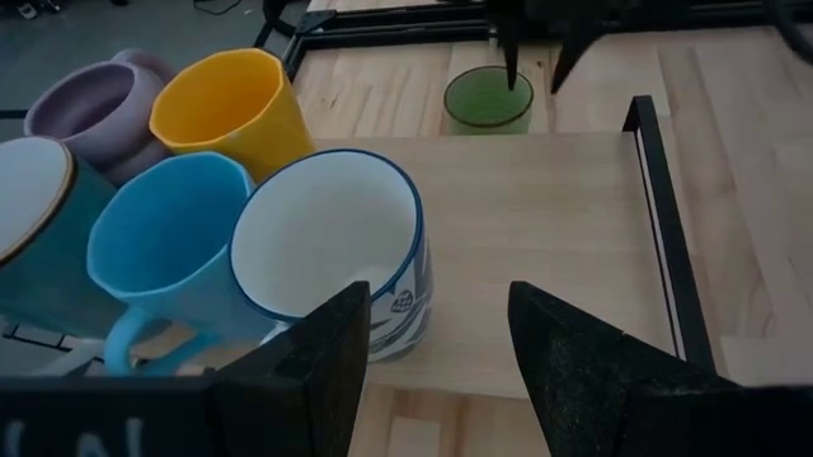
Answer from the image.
- how much further forward from the jaw tips to the lilac ceramic mug seen at [92, 109]
Answer in centimeters.
= 19.0
- pointing at the lilac ceramic mug seen at [92, 109]: required horizontal and vertical move
Answer in centimeters. Count right and up as positive.
= -22.6, 4.0
- How big is the gap between the gripper tips and the blue mug seen at [165, 224] in centimeters?
= 19.5
- Does the white-and-blue patterned mug seen at [332, 227] appear on the left or right relative to the tool tip?
= left
- Would moving the gripper 5 cm in its pointing direction leave it still before the white-and-blue patterned mug seen at [332, 227]? Write 1 for yes and 0 for no.
= 1
